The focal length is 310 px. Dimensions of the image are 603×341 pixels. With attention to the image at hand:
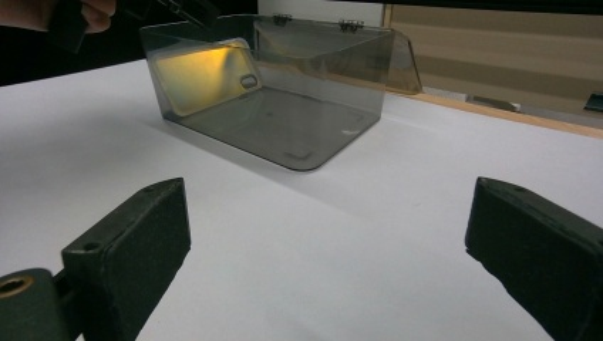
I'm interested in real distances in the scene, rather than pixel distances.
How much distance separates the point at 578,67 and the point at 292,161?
1.317m

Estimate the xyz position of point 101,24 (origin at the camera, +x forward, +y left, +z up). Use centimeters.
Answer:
(28.7, 18.6, 13.8)

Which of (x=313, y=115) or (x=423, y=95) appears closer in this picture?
(x=313, y=115)

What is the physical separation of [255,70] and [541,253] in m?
0.219

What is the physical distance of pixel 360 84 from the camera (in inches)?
11.23

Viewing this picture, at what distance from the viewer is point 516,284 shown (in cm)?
7.8

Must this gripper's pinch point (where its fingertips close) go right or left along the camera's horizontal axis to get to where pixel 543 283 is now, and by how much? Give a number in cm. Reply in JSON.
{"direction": "right", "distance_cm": 4.7}

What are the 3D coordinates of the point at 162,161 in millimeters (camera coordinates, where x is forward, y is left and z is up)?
(288, 129, 9)

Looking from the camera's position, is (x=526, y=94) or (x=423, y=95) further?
(x=526, y=94)

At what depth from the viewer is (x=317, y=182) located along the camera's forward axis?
260 millimetres

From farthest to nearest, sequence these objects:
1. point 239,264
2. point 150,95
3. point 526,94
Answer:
point 526,94 → point 150,95 → point 239,264

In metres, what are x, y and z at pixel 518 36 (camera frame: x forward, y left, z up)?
(1.133, -0.808, 0.501)

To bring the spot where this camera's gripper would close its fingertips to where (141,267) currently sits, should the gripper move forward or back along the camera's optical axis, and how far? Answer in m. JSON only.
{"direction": "back", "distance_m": 0.045}

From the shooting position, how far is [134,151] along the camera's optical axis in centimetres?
30.3

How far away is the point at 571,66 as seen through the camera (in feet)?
3.552

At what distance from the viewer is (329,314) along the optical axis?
0.527 feet

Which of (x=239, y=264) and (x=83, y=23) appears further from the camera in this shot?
(x=83, y=23)

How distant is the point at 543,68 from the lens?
113.3 cm

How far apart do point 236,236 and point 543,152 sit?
30.7 cm

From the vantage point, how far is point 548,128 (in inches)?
13.72

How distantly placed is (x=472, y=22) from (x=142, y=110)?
50.93 inches

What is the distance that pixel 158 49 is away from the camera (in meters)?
0.311

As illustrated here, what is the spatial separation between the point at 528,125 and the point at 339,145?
23.7cm

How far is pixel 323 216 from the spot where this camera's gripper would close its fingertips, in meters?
0.115

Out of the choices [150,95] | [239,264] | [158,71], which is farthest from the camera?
[150,95]

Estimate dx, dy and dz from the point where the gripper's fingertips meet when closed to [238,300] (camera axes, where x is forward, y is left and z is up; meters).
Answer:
(0.055, 0.043, -0.062)

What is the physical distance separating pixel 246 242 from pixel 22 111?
38.2cm
